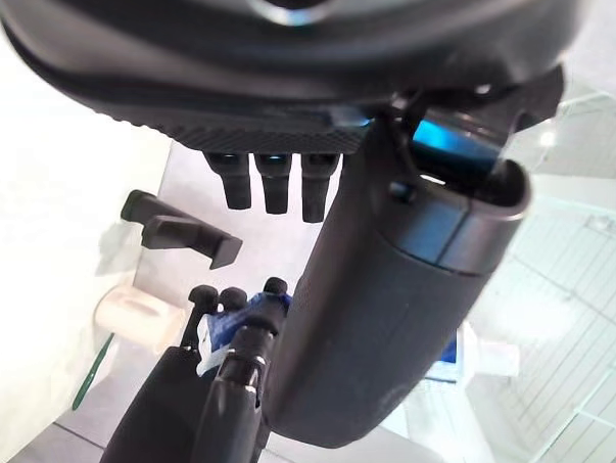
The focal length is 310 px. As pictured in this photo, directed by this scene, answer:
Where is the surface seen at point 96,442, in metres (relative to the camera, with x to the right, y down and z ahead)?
(-0.491, 0.489, 0.702)

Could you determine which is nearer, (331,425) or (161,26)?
(161,26)

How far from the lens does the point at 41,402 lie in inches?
18.22

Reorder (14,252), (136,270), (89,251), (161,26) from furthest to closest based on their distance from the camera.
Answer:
1. (136,270)
2. (89,251)
3. (14,252)
4. (161,26)

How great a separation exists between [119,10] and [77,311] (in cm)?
58.0

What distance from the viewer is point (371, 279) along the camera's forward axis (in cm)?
5.3

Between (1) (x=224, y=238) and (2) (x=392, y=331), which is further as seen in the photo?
(1) (x=224, y=238)

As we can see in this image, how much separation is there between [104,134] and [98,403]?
1.994ft

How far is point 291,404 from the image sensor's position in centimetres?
7.9

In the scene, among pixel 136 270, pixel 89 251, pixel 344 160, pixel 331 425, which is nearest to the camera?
pixel 331 425

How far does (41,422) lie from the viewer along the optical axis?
1.564ft

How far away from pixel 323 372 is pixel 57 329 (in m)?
0.556

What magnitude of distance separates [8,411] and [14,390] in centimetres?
3.1

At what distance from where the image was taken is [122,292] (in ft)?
1.709

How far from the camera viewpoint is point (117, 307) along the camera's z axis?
0.512 m

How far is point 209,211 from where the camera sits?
1.777ft

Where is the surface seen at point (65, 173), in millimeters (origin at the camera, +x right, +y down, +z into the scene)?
(-323, -77, 417)

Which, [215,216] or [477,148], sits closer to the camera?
[477,148]

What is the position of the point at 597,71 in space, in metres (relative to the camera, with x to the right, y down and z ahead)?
(0.394, -0.219, 0.419)

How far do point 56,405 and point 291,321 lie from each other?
645 millimetres

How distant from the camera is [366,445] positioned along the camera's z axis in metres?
0.623

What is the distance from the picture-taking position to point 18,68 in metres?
0.327
